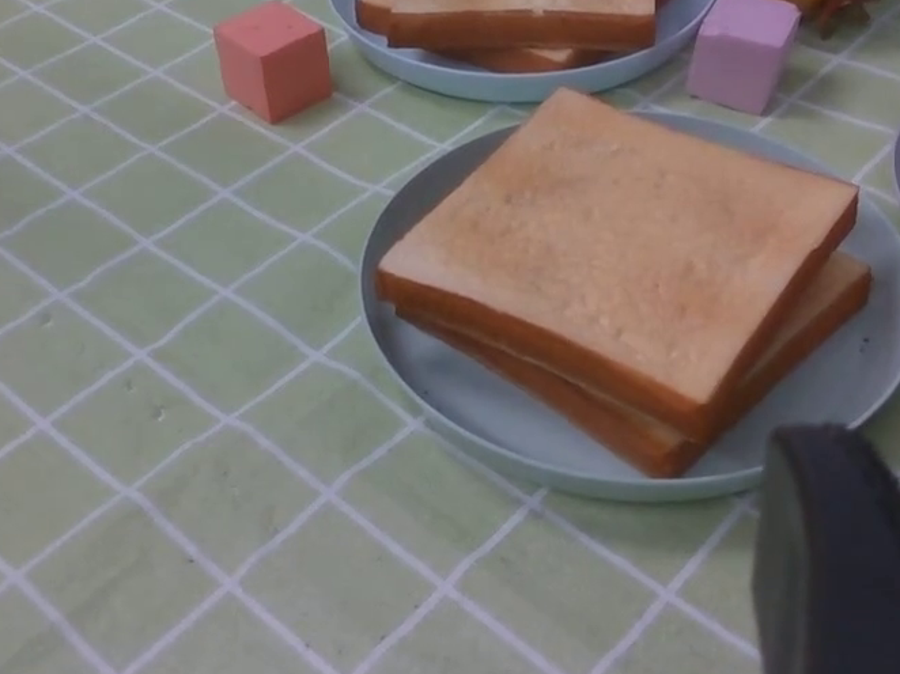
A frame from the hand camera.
Is the toast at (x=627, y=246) too wide to fit in a gripper that opens to 20 cm? Format: JSON
=> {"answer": false}
Which side of the image should the toast move toward to become horizontally centred? Format: JSON
=> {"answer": "left"}
